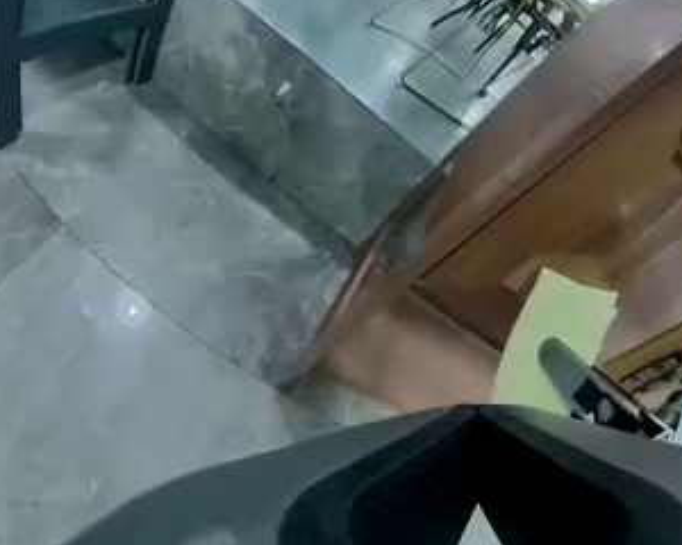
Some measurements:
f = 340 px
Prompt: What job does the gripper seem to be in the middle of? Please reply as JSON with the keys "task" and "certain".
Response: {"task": "possibly reaching toward or handling items in or by the brown wooden furniture", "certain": false}

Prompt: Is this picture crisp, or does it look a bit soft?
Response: It looks a bit soft, with blurred fine detail.

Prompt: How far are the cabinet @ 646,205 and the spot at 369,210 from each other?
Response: 59.6 cm

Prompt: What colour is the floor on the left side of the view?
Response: The floor there is grey.

